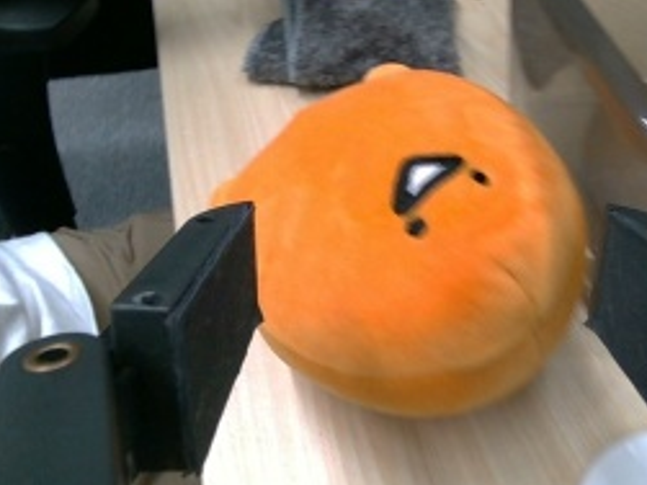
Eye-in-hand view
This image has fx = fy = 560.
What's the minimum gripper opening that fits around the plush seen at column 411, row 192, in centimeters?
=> Probably around 11.7 centimeters.
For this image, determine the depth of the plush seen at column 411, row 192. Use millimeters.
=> Somewhere near 171 millimeters.
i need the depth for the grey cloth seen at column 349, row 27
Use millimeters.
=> About 374 millimeters from the camera.
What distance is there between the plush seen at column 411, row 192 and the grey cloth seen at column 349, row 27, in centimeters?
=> I'd say 23.4 centimeters.
